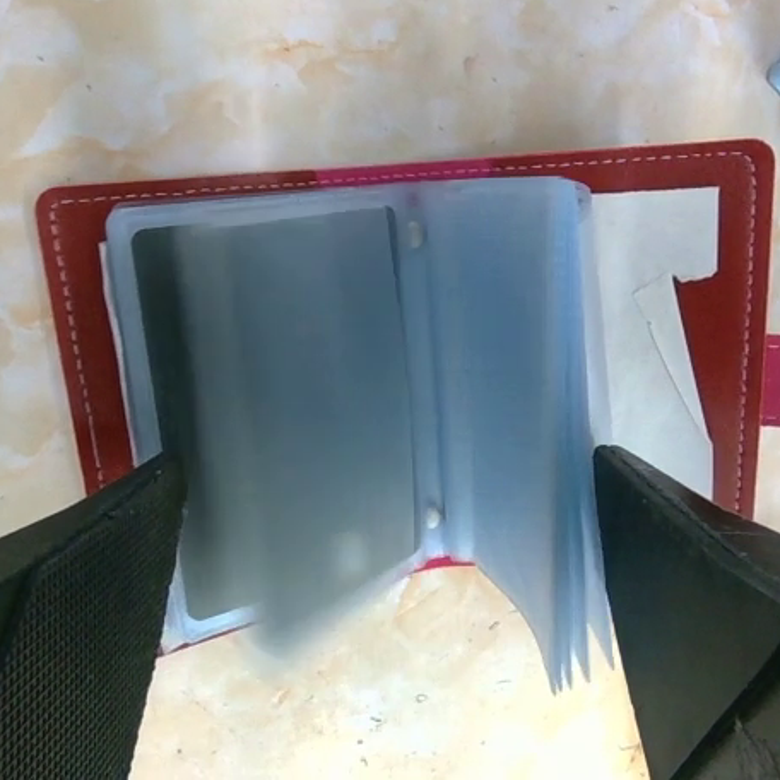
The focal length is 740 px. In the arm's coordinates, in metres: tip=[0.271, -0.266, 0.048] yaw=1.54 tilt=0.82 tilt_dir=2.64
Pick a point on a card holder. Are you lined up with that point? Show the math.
Card holder: pixel (356, 325)
Where the gripper would land if lowered straight down: (354, 443)
Offset right in the image ≈ 0.000 m
Offset up in the image ≈ 0.027 m
Image right, in the arm's axes = (cos(yaw), sin(yaw)) = (cos(1.54), sin(1.54)) = (0.031, 1.000)
Image up, in the arm's axes = (-sin(yaw), cos(yaw)) = (-1.000, 0.031)
Move = offset right × image right + offset up × image up = 0.000 × (0.031, 1.000) + 0.027 × (-1.000, 0.031) = (-0.027, 0.001) m
Goal = tip + move = (0.271, -0.266) + (-0.027, 0.001) = (0.244, -0.265) m
Distance to move = √((-0.027)² + 0.001²) = 0.027 m
Lined up (within 0.02 m)? 0.027 ≥ 0.02, so no
